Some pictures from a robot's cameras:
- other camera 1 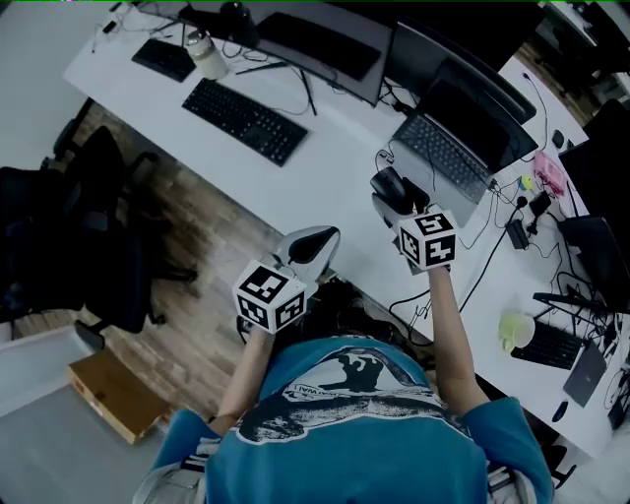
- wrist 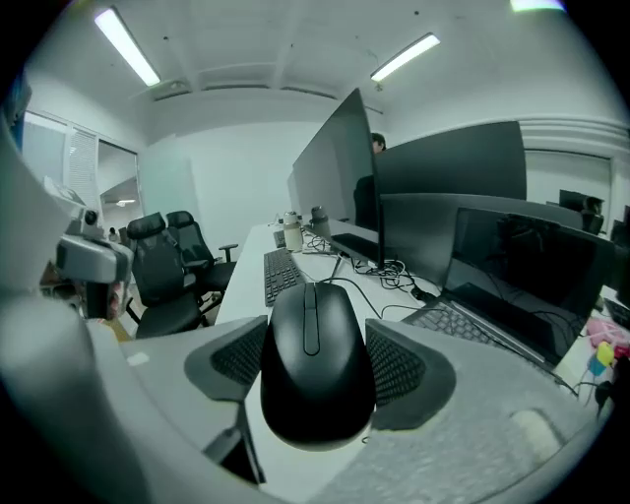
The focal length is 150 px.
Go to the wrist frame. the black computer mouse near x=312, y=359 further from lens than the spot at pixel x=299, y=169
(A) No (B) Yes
A
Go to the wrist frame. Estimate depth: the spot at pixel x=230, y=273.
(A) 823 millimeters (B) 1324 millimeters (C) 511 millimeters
B
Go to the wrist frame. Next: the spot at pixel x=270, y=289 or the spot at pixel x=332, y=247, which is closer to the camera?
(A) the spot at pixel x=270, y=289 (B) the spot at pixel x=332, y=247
A
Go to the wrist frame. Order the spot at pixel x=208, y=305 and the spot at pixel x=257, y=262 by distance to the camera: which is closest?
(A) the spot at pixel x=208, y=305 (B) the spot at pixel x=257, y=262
B
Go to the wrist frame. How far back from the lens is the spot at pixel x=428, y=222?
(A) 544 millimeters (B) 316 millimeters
B
